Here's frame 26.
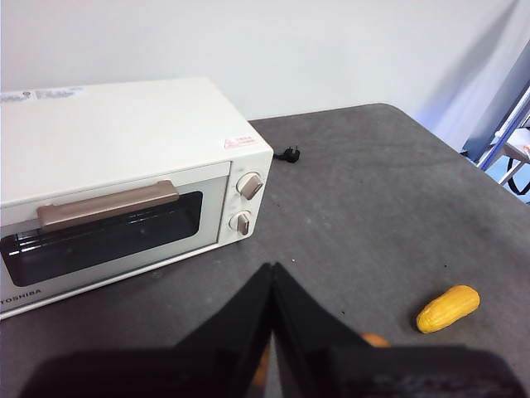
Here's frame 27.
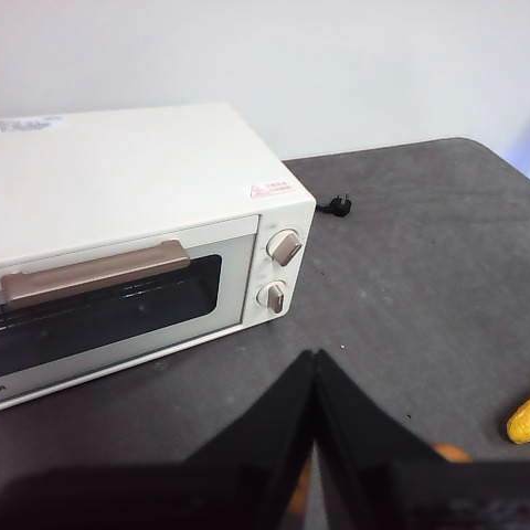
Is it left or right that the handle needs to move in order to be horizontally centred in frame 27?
Right.
